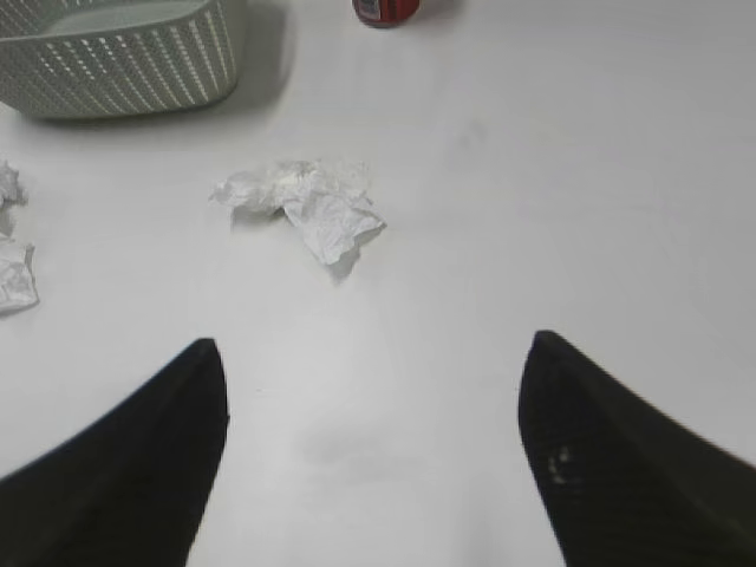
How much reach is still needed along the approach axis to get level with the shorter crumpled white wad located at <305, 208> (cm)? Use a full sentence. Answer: Ignoring sideways offset, the shorter crumpled white wad located at <305, 208> is ahead of the fingertips along the gripper's axis by 25.5 cm.
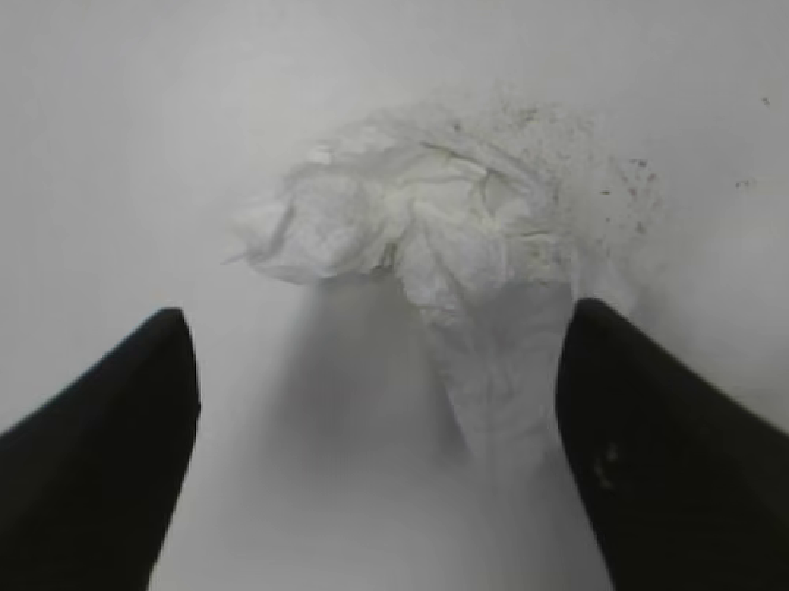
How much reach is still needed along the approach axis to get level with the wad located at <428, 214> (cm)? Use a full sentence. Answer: Ignoring sideways offset, the wad located at <428, 214> is ahead of the fingertips along the gripper's axis by 5.5 cm.
